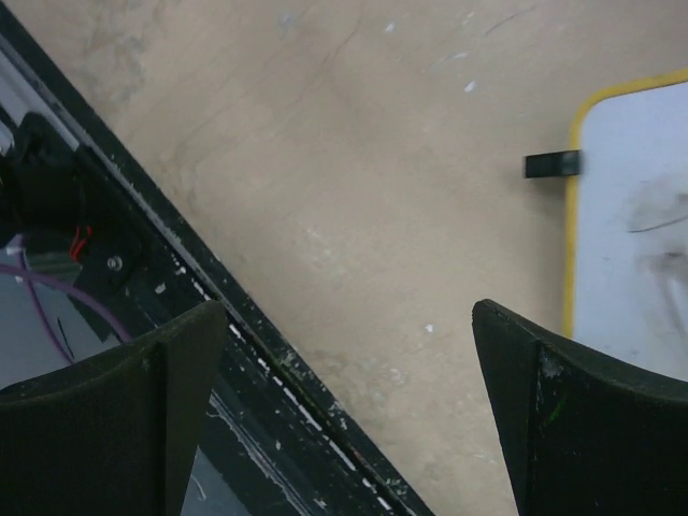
**Question:** Report the depth difference of the spot at x=231, y=493 with respect to the spot at x=399, y=102. A rough figure will do. Write numbers in words.
**Answer:** Eight centimetres.

**Question:** From where this photo was taken, how far away is the spot at x=59, y=45? A rough figure will do. Write numbers in words.
**Answer:** Forty-one centimetres.

**Question:** is the spot at x=143, y=32 behind the spot at x=671, y=303 depth-wise
(yes/no)
**Answer:** Yes.

**Question:** Is the spot at x=2, y=339 further away from the camera than the spot at x=242, y=99? (yes/no)
**Answer:** Yes.

